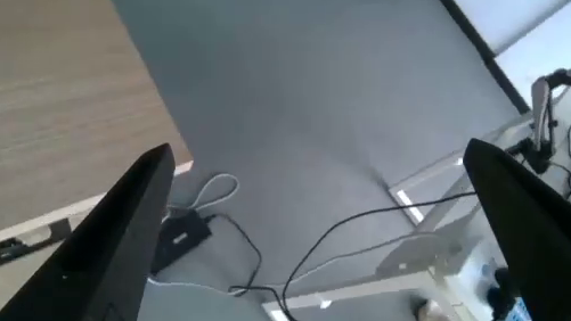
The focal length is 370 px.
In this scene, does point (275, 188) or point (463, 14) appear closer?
point (275, 188)

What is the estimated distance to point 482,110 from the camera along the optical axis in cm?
208.9

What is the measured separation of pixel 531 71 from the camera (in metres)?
2.12

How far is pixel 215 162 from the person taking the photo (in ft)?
4.19

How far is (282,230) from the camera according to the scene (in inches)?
50.82

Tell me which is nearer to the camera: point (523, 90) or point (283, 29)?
point (283, 29)

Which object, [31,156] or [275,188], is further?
[275,188]

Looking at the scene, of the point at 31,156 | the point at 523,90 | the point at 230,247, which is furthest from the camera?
the point at 523,90

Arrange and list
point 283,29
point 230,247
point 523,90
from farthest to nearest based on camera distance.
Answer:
point 523,90 > point 283,29 > point 230,247

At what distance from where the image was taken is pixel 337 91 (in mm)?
1643

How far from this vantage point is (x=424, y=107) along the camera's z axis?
6.132 ft

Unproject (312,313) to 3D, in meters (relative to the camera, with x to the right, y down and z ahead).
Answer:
(0.092, 0.512, 1.226)

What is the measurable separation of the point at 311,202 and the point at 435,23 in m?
1.47

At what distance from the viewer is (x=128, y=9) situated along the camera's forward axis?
1384 mm

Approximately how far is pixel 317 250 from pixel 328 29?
3.433ft

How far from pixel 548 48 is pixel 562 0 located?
237 mm

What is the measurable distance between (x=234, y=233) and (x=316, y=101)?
0.67 metres

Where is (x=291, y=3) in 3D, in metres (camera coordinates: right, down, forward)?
(0.027, -0.715, 1.720)

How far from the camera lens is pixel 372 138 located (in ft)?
5.36

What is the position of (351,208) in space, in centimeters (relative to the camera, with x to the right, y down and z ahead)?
(26.0, 19.0, 145.7)

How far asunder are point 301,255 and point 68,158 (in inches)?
39.63

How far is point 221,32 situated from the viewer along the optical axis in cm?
149.7

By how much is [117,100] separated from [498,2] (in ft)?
7.67
